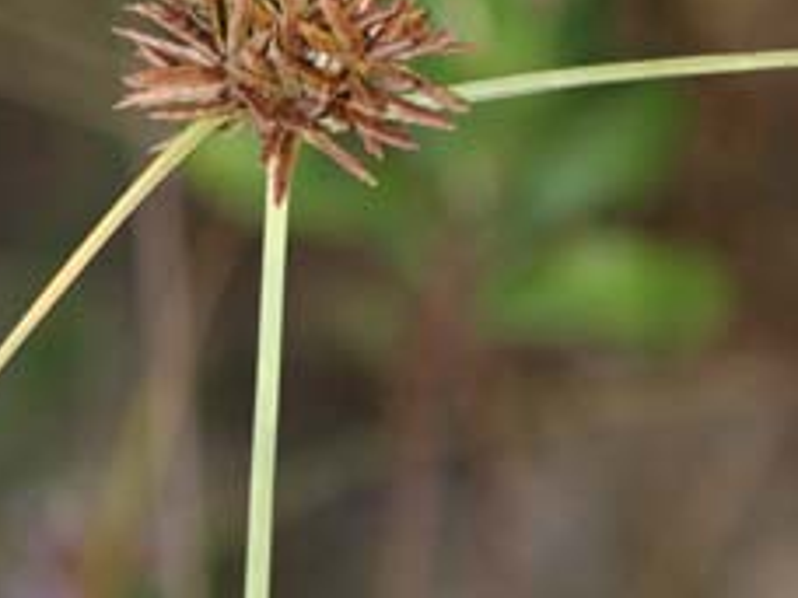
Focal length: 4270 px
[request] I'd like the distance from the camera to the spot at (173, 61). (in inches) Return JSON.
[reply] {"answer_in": 9.3}
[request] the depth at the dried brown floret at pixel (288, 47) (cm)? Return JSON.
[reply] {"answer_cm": 23.4}
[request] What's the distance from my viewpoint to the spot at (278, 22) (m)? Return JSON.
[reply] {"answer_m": 0.235}
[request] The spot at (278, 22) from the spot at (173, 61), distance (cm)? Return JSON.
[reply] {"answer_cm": 0.7}
